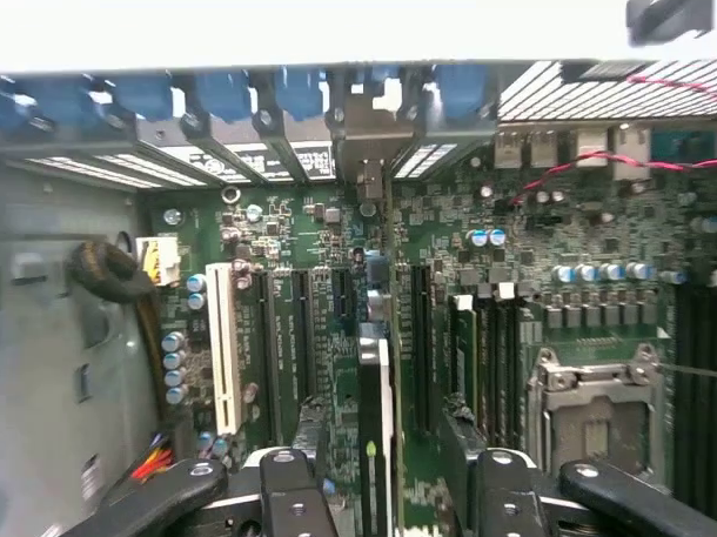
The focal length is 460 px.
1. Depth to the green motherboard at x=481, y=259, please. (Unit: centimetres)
24.3
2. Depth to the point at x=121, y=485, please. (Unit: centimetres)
19.0
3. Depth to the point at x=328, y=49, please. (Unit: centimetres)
8.8
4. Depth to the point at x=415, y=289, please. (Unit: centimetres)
24.0
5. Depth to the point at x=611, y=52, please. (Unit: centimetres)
9.1
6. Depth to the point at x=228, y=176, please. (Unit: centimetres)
21.4
